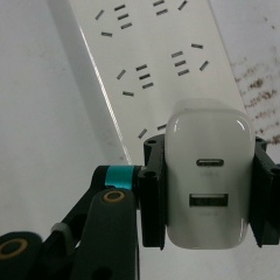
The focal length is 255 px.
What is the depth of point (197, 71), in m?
0.17
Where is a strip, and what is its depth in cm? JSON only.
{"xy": [156, 64], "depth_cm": 16.9}
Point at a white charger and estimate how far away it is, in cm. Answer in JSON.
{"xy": [209, 180], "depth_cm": 8.9}
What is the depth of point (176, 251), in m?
0.20
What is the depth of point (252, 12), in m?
0.19
